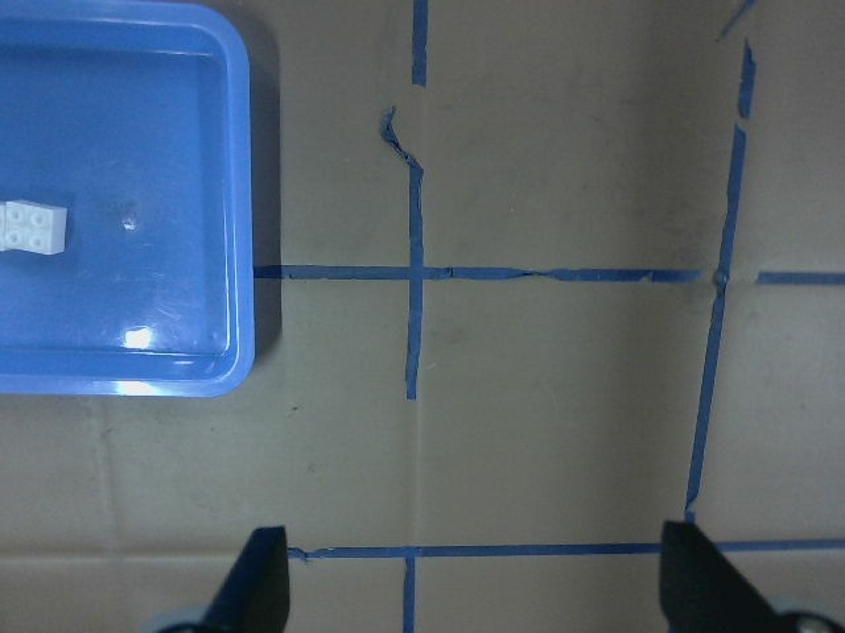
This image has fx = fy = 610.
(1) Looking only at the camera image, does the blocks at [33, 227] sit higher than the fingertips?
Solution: Yes.
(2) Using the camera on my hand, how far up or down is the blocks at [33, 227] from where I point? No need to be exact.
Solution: 10 cm up relative to the gripper axis.
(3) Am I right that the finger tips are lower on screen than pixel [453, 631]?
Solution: No.
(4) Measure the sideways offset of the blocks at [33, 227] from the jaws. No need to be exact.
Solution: Best guess: 29 cm left.
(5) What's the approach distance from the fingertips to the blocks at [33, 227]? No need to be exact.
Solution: I'd say 27 cm.
